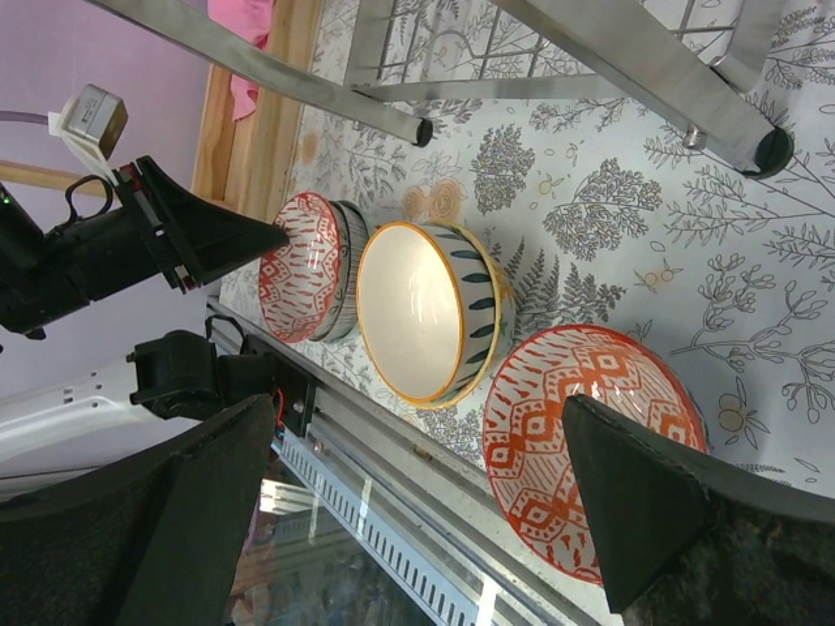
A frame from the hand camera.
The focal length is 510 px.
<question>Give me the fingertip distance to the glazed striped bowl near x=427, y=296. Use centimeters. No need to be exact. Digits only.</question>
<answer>21</answer>
